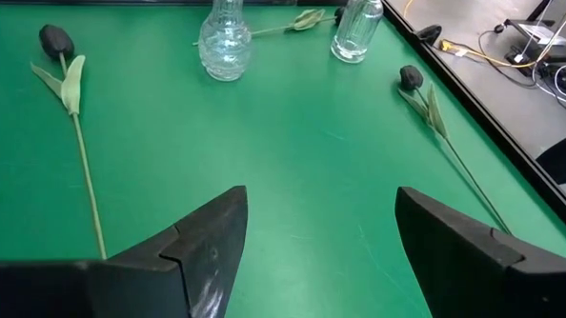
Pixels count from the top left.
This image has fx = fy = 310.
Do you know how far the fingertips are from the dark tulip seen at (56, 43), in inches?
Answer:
17.7 in
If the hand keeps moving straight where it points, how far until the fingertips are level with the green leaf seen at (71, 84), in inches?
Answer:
11.0 in
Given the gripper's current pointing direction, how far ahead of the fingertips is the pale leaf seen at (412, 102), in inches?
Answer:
16.0 in
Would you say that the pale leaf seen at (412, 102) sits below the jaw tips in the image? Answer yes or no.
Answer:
No
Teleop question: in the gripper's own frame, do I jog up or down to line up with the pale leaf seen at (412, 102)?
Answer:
Down
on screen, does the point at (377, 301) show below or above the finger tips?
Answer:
Below
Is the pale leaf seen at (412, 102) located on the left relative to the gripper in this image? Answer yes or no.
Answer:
No
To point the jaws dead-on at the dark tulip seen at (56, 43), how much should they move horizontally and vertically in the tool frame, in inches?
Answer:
Left: 12.5 in and up: 1.7 in
